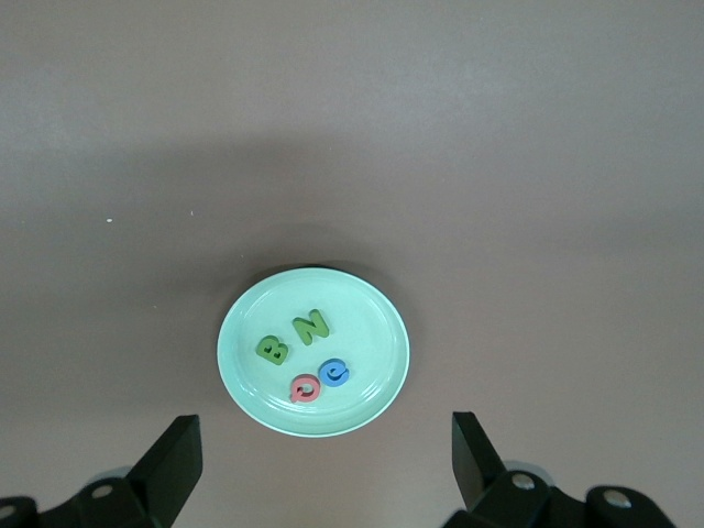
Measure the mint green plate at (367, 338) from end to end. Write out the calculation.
True size ≈ 19.6 cm
Endpoints: (218, 352), (408, 352)
Size in pixels = 408 − 218 = 190 px
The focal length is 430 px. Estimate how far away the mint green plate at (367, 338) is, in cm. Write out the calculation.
Distance from the camera = focal length × true size ÷ size in pixels = 430 × 19.6 ÷ 190 = 44.4 cm
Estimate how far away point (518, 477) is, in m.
0.10
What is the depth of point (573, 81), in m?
0.39
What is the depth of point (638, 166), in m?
0.41
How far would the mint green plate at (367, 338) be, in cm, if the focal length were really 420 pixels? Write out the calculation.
Distance from the camera = focal length × true size ÷ size in pixels = 420 × 19.6 ÷ 190 = 43.3 cm
